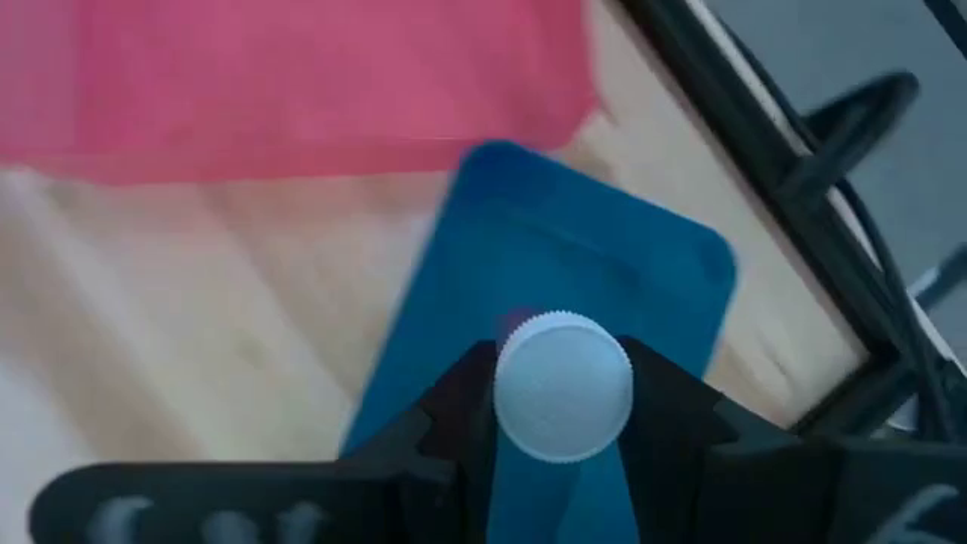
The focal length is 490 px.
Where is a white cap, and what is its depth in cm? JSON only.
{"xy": [562, 384], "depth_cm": 8.3}
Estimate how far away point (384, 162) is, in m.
0.260
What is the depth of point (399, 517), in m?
0.043
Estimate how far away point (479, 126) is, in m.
0.271
